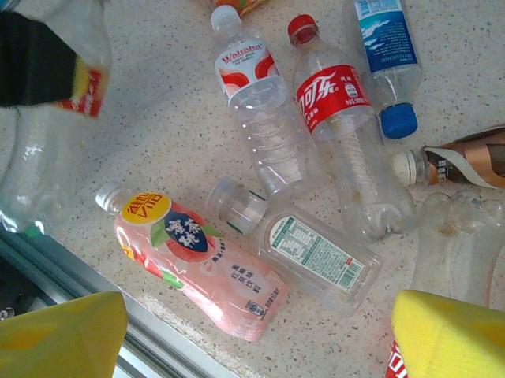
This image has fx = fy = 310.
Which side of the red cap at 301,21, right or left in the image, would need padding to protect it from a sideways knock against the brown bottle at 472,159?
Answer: right
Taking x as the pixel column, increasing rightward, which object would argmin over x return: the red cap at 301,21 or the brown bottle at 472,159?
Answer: the red cap
